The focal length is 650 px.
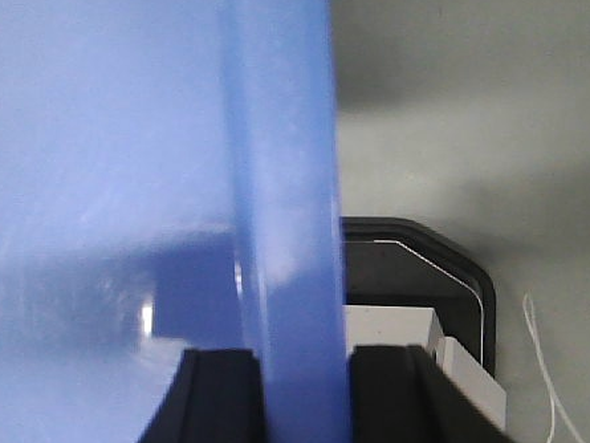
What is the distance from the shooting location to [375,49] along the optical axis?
4.620ft

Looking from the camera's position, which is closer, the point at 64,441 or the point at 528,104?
the point at 64,441

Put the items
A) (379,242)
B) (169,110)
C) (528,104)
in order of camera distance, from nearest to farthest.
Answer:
(169,110) < (528,104) < (379,242)

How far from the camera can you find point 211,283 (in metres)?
0.150

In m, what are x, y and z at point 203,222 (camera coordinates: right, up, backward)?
(-0.020, 0.000, -0.144)

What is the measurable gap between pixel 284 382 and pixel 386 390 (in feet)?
0.052

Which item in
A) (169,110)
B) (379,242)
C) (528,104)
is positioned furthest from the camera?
(379,242)

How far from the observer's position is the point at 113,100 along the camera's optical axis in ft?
0.460

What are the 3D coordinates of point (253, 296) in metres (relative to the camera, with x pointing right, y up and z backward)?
(-0.007, -0.012, -0.105)

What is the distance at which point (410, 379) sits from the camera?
0.336 ft

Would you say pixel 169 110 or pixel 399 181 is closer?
pixel 169 110

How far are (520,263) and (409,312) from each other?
1.009 feet

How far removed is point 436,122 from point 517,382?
64.0 cm

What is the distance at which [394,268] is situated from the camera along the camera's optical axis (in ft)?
3.914

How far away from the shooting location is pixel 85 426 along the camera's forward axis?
158 mm

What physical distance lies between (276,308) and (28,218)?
0.074 meters

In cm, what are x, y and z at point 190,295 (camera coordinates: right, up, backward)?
(-2.4, -1.7, -14.9)

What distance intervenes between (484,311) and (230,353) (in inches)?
41.49

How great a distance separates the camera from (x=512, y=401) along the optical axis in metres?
1.402

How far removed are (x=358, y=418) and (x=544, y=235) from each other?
0.871 metres

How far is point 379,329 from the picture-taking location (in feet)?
3.936

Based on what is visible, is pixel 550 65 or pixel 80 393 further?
pixel 550 65

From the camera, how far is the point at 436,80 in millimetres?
960
